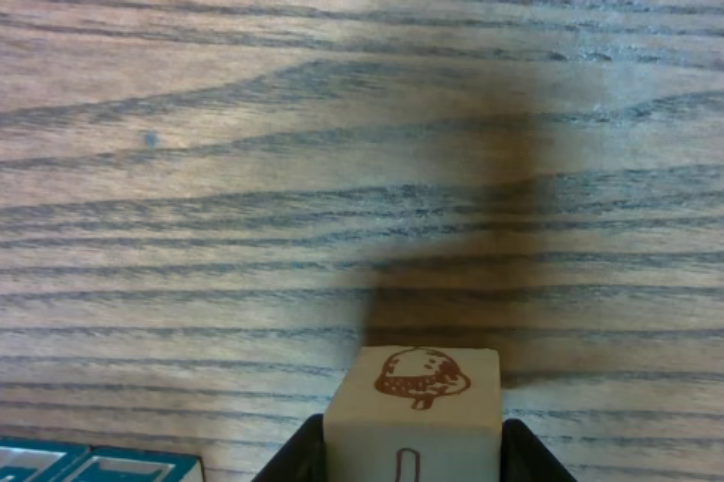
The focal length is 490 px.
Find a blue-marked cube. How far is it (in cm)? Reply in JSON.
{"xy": [8, 467], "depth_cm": 11.7}
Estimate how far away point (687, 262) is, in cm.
9.7
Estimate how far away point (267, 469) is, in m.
0.070
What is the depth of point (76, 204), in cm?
10.9
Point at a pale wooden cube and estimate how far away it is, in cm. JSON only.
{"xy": [414, 411], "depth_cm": 8.2}
